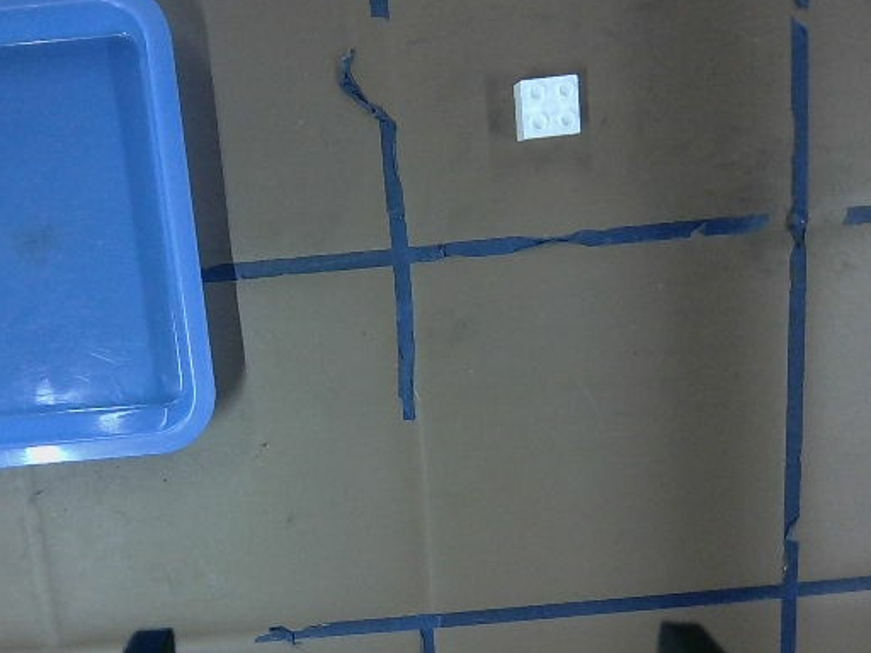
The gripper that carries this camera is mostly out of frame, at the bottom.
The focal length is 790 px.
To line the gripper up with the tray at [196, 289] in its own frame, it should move 10.3 cm to the left and 7.0 cm up.
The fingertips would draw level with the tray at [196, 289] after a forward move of 29.8 cm.
